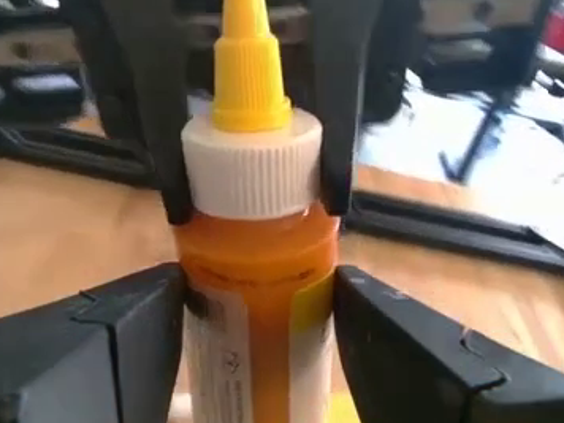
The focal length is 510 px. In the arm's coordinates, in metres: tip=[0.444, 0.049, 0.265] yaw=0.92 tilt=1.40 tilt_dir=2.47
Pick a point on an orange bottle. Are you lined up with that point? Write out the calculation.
Orange bottle: pixel (257, 241)
Spot straight below the gripper: (265, 285)
Error right in the image ≈ -0.006 m
Error up in the image ≈ -0.008 m (measured in the arm's xy plane; from this camera angle, the point appears above the landing spot)
Image right, in the arm's axes = (cos(yaw), sin(yaw)) = (cos(0.92), sin(0.92)) = (0.606, 0.796)
Image up, in the arm's axes = (-sin(yaw), cos(yaw)) = (-0.796, 0.606)
Move = error right × image right + error up × image up = -0.006 × (0.606, 0.796) + (-0.008) × (-0.796, 0.606) = (0.003, -0.010) m
Target = tip + move = (0.444, 0.049) + (0.003, -0.010) = (0.447, 0.039) m
Distance to move = √(0.003² + (-0.010)²) = 0.010 m
Lined up (within 0.02 m)? 0.010 < 0.02, so yes
